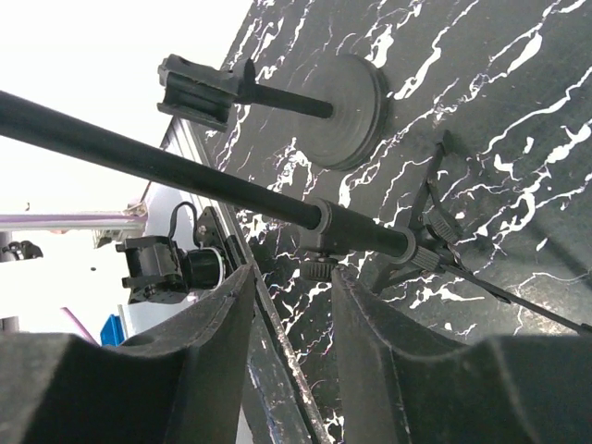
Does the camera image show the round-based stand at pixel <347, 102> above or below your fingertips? above
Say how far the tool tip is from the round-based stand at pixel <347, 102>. 245 mm
